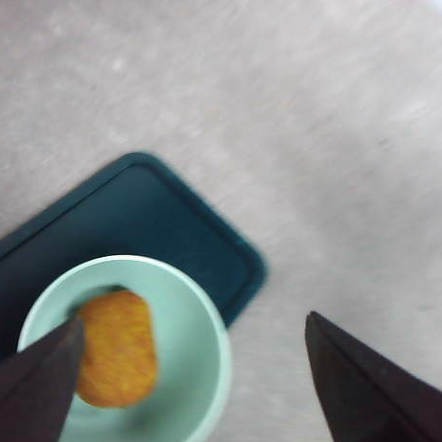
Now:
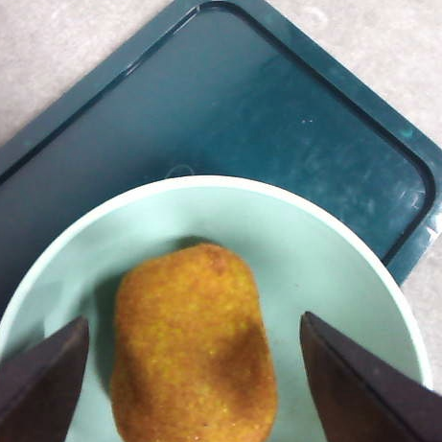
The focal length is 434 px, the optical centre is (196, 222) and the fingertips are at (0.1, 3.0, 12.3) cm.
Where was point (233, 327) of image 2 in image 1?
[137, 329]
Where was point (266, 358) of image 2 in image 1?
[152, 344]
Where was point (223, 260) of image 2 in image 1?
[134, 297]
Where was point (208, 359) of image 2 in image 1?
[124, 342]
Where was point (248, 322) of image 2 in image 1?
[146, 328]
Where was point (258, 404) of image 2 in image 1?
[147, 366]
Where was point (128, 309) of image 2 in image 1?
[86, 317]
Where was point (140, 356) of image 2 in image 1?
[89, 339]
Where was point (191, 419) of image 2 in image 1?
[113, 371]
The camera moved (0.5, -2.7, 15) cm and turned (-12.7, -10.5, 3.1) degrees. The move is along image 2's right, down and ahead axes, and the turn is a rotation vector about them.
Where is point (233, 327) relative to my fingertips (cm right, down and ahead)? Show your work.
Match in image 1: (137, 329)
Lens distortion: small
With the camera's turn undone = (137, 329) rotated by (12.7, 10.5, -3.1) degrees = (221, 231)
Shift in y = 231 − 327 = -96 px
Pixels from centre = 231 − 222 = 9 px
Depth = (focal length × move down − pixels from centre × move ahead) ÷ shift = (434 × (-2.7) − 9 × 15) ÷ (-96) = (-1171.8 − 135) ÷ (-96) = -1306.8 ÷ (-96) = 13.6 cm
Right of the camera = (x − centre x) × depth ÷ focal length = (233 − 196) × 13.6 ÷ 434 = 1.2 cm
Down from the camera = (y − centre y) × depth ÷ focal length = (327 − 222) × 13.6 ÷ 434 = 3.3 cm
From the fingertips = (right, down, depth) − fingertips = (1.2, 3.3, 13.6) − (0.1, 3.0, 12.3) = (1.1, 0.3, 1.3) cm
If I closed now, would that point be between the fingertips? maybe
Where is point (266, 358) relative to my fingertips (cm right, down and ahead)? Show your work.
Match in image 1: (152, 344)
Lens distortion: small
With the camera's turn undone = (152, 344) rotated by (12.7, 10.5, -3.1) degrees = (236, 244)
Shift in y = 244 − 358 = -114 px
Pixels from centre = 244 − 222 = 22 px
Depth = (focal length × move down − pixels from centre × move ahead) ÷ shift = (434 × (-2.7) − 22 × 15) ÷ (-114) = (-1171.8 − 330) ÷ (-114) = -1501.8 ÷ (-114) = 13.2 cm
Right of the camera = (x − centre x) × depth ÷ focal length = (266 − 196) × 13.2 ÷ 434 = 2.1 cm
Down from the camera = (y − centre y) × depth ÷ focal length = (358 − 222) × 13.2 ÷ 434 = 4.1 cm
From the fingertips = (right, down, depth) − fingertips = (2.1, 4.1, 13.2) − (0.1, 3.0, 12.3) = (2.0, 1.1, 0.9) cm
If I closed now, would that point be between the fingertips? maybe
